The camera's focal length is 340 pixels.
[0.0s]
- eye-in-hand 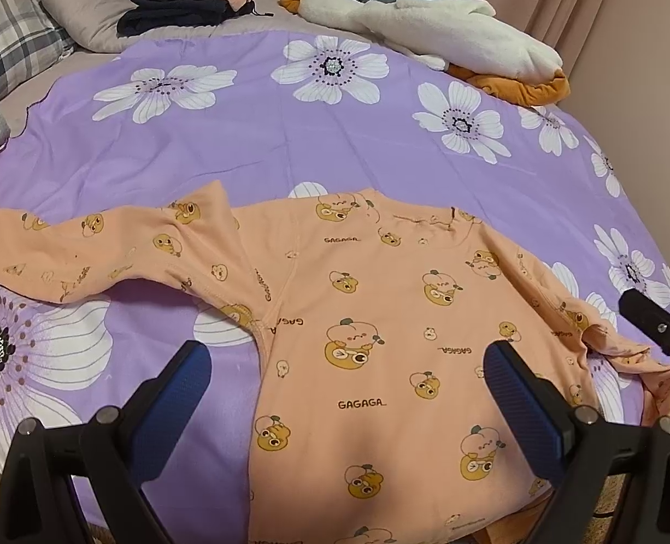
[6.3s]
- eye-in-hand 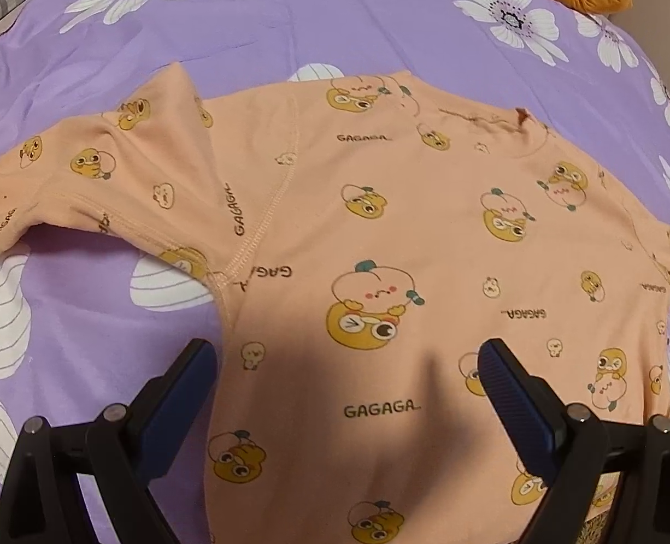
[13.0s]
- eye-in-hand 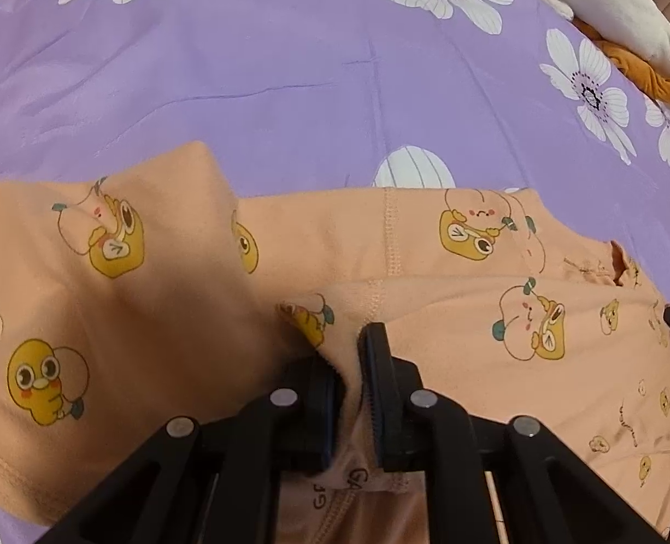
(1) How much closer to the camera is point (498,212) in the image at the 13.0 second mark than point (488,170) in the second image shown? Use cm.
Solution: 5.2
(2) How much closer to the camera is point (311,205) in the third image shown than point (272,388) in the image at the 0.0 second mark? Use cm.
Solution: 7.8
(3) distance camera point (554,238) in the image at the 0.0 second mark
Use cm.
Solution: 44.1
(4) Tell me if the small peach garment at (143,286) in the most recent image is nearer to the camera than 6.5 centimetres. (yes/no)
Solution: No.
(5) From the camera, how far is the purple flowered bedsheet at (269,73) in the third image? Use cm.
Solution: 16.3
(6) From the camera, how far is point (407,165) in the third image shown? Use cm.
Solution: 16.2
